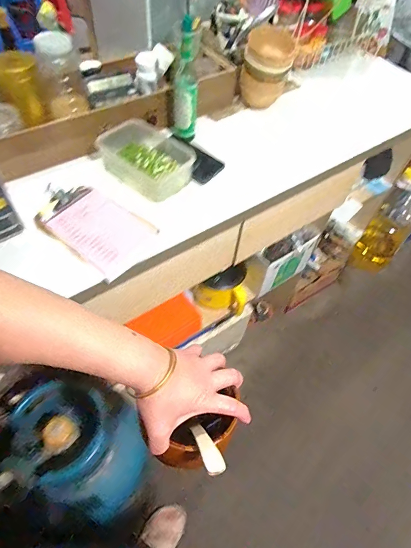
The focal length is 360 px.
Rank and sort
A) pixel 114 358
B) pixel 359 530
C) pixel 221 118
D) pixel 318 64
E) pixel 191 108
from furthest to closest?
1. pixel 359 530
2. pixel 318 64
3. pixel 221 118
4. pixel 191 108
5. pixel 114 358

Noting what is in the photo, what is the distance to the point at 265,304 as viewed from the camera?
5.022ft

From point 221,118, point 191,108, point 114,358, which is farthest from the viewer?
point 221,118

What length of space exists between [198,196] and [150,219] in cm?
14.5

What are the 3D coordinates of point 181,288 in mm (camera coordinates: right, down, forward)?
(-55, 33, 823)

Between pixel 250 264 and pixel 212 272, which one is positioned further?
pixel 250 264

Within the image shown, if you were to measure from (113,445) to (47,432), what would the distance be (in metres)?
0.130

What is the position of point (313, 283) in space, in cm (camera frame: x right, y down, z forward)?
(44.8, 4.0, 150.5)

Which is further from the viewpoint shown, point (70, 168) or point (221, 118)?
point (221, 118)

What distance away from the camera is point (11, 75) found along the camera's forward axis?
71.2 centimetres

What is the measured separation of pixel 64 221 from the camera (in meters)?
0.670

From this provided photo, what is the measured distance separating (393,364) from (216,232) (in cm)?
118.6

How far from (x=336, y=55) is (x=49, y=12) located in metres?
0.807

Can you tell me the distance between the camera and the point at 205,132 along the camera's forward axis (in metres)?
0.890

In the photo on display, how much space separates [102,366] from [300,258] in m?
1.005

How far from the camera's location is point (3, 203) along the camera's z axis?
0.577m

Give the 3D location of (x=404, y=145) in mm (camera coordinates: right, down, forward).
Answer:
(626, -405, 1158)

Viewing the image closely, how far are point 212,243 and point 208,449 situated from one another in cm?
47.9

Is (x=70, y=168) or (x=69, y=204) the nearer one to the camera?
(x=69, y=204)

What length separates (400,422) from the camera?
149.7 cm

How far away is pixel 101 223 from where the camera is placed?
670 mm

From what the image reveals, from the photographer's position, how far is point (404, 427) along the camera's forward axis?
58.69 inches

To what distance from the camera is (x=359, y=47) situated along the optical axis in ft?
4.022
